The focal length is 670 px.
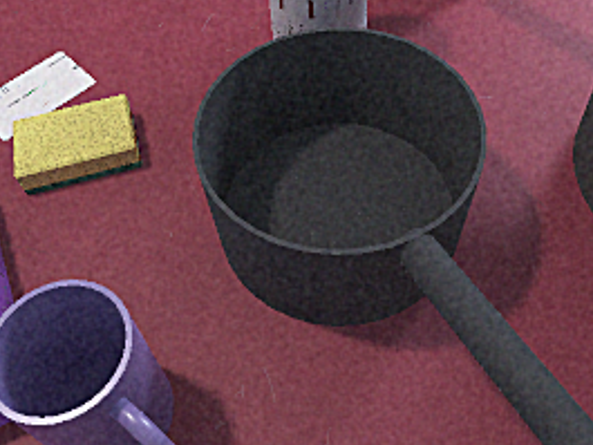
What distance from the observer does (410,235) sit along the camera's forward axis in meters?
0.347

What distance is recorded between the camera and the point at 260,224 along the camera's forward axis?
463mm

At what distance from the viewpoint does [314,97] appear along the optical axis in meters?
0.482

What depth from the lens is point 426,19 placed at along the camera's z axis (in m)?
0.570

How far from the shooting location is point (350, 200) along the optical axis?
1.542 feet

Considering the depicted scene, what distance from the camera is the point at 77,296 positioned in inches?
13.72

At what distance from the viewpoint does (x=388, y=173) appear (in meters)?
0.480

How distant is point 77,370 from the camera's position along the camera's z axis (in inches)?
16.12
